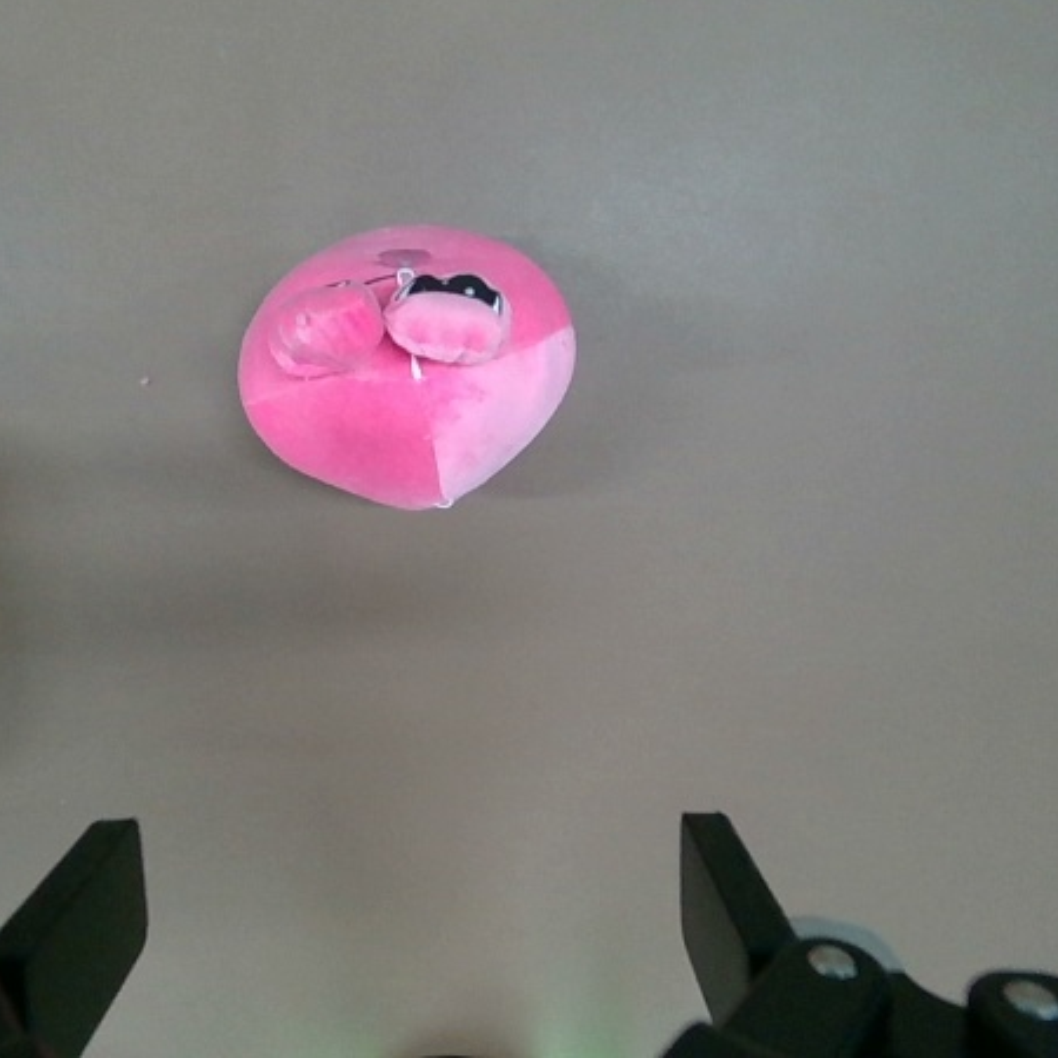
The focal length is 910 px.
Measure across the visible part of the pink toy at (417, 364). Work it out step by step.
Actual size: about 15.7 cm
Edge pixels: (272, 292), (541, 427)
Apparent size = sqrt((541 - 272)^2 + (427 - 292)^2) = 301 px
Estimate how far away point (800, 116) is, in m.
0.543
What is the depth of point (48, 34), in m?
0.550
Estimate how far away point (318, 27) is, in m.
0.543
